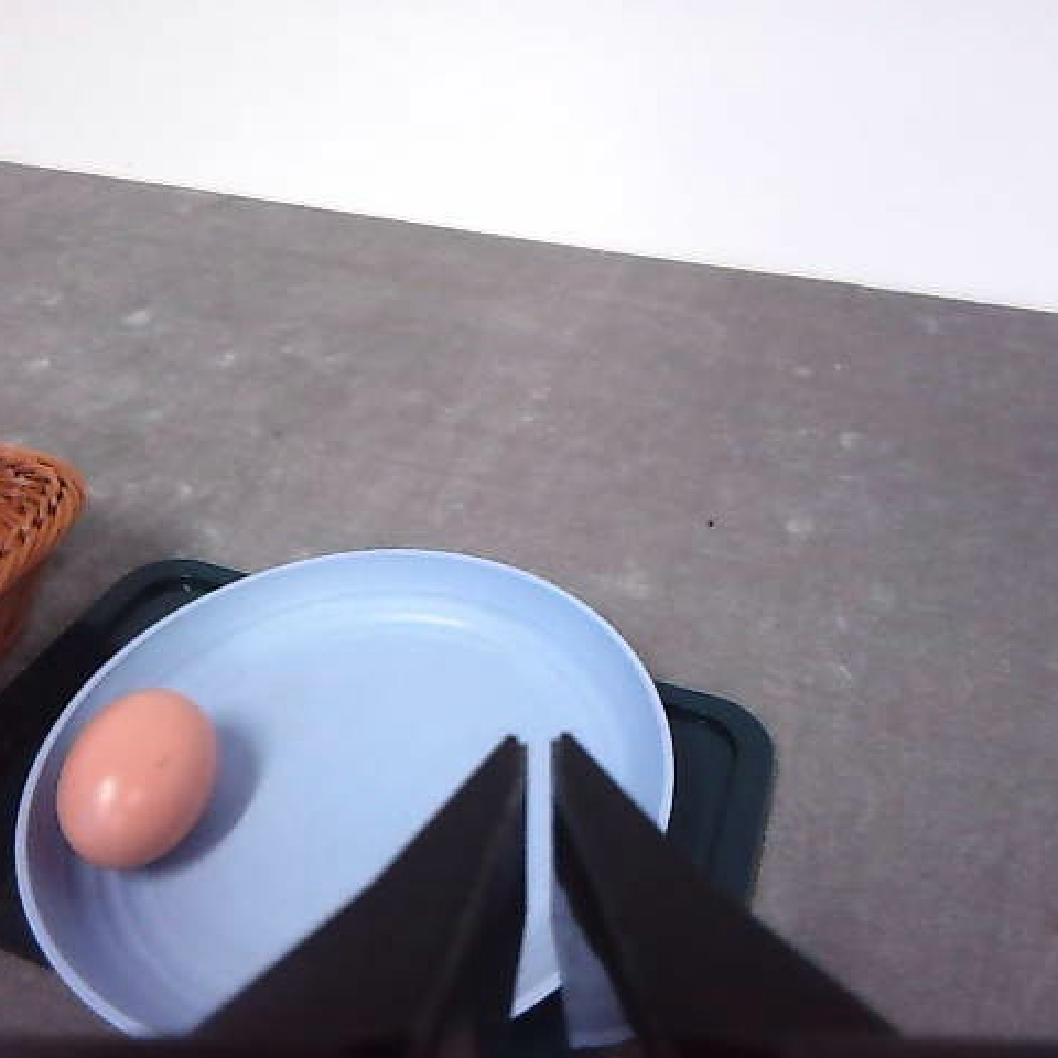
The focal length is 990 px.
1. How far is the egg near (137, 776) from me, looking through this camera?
around 28.9 cm
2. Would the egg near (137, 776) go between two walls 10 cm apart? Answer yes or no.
yes
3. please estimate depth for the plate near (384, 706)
around 35.9 cm
